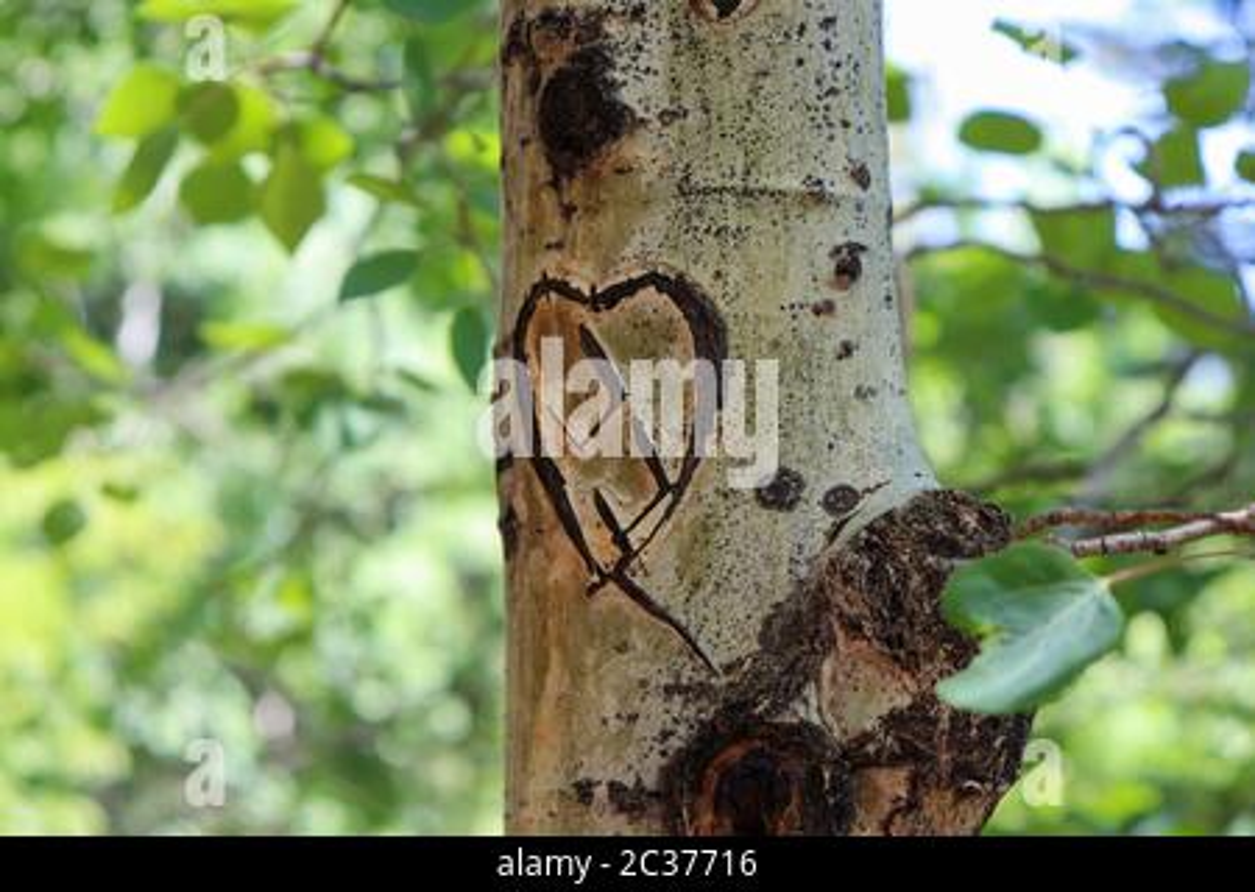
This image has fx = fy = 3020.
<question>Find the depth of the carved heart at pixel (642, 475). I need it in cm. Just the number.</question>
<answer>88.5</answer>
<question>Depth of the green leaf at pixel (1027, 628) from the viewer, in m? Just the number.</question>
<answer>0.818</answer>
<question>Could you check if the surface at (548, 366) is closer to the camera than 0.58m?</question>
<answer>nope</answer>
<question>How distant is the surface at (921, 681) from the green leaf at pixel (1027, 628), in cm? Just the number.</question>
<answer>5.8</answer>
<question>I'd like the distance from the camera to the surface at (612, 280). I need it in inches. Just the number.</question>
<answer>35.5</answer>
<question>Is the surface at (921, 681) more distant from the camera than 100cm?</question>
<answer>nope</answer>
